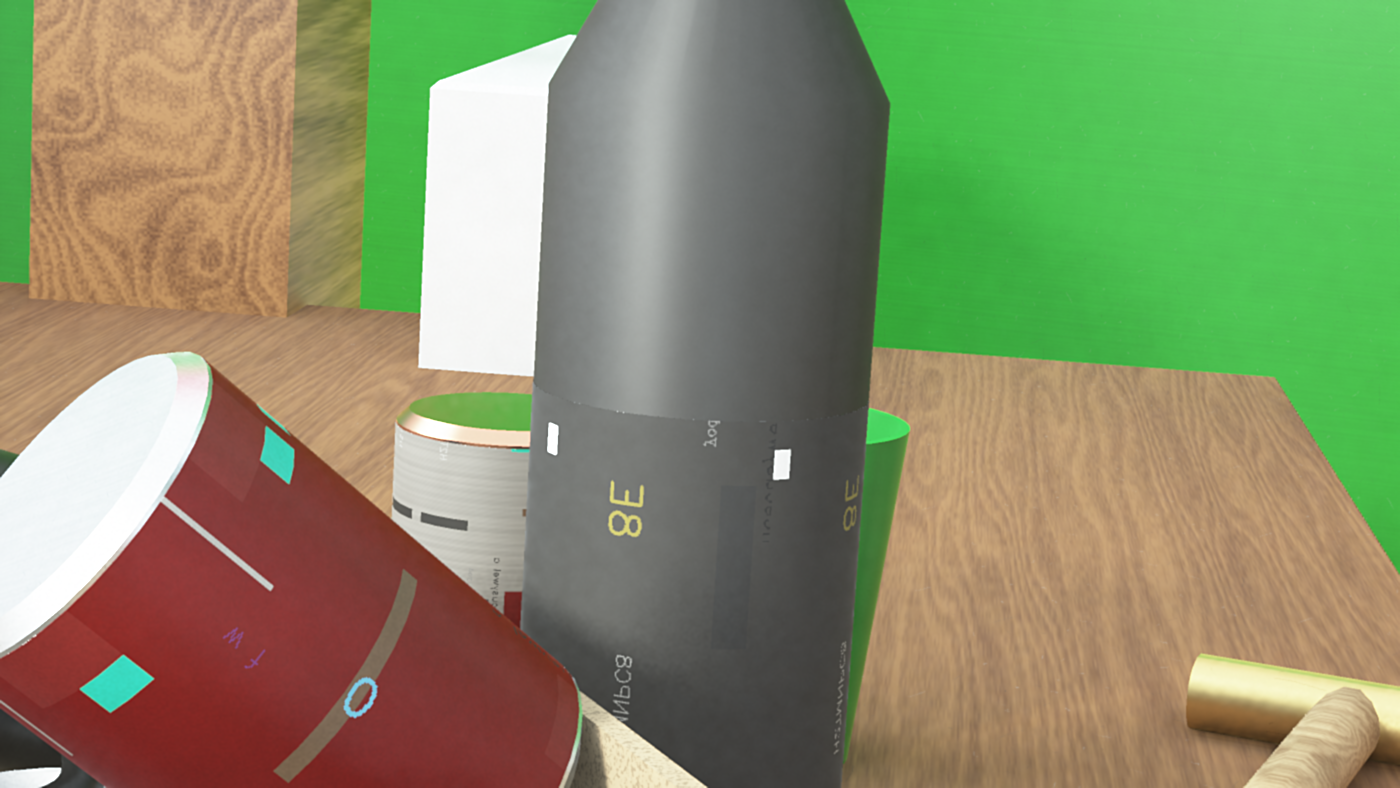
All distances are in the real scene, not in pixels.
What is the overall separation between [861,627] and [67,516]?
44.3cm

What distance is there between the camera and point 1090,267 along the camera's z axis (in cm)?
287.9

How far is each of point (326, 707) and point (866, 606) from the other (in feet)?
1.374

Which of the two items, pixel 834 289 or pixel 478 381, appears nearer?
pixel 834 289

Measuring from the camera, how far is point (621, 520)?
0.701m

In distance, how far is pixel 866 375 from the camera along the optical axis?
0.723 m

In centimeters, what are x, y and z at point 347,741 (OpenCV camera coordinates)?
(-6.5, 6.4, 51.8)

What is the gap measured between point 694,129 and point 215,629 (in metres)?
0.223

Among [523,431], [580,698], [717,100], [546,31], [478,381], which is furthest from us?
[546,31]

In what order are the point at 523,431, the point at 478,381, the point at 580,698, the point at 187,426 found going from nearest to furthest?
the point at 187,426
the point at 580,698
the point at 523,431
the point at 478,381

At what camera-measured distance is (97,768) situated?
52.2 centimetres

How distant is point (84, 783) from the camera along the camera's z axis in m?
0.612

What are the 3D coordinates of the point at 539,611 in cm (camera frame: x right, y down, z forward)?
(-4.1, 5.6, 72.5)

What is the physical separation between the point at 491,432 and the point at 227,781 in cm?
38.1

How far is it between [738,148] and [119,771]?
23.8 cm

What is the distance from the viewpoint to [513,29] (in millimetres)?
3059

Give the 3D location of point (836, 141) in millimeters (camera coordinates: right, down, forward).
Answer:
(34, -62, 692)

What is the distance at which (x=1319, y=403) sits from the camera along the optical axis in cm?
281.9

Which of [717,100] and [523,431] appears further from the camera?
[523,431]

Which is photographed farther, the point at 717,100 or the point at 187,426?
the point at 717,100

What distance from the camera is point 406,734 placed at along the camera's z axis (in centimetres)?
52.4

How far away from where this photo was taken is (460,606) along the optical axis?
0.543m

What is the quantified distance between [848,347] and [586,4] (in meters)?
2.357
